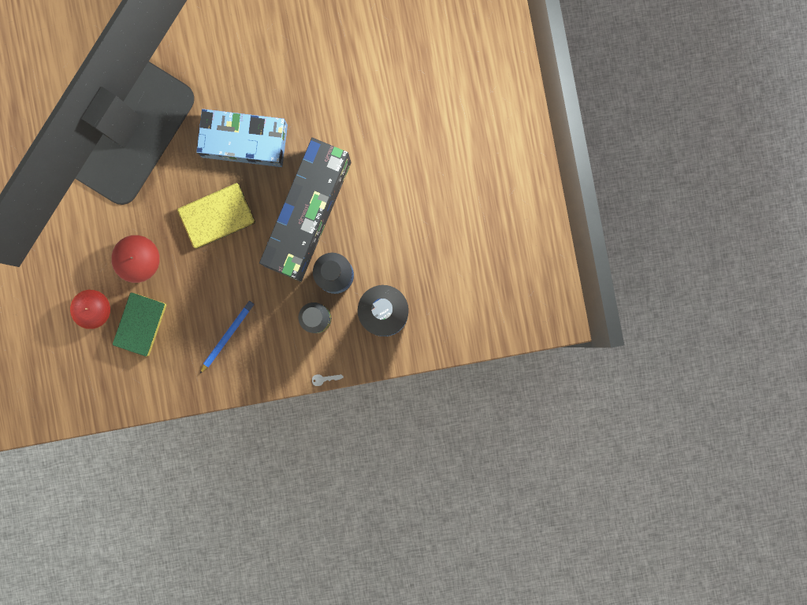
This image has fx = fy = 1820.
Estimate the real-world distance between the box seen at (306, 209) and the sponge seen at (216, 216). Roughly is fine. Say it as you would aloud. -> Twenty centimetres.
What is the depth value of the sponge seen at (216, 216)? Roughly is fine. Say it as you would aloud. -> Two hundred eighty-seven centimetres.
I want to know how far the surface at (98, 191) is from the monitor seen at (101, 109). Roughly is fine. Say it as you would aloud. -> Twenty-nine centimetres.
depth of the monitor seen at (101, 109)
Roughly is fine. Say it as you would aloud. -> Two hundred sixty-two centimetres.
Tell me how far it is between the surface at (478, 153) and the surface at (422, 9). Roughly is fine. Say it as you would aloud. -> Twenty-five centimetres.
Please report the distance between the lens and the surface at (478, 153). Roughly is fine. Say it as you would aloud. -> Two hundred ninety centimetres.
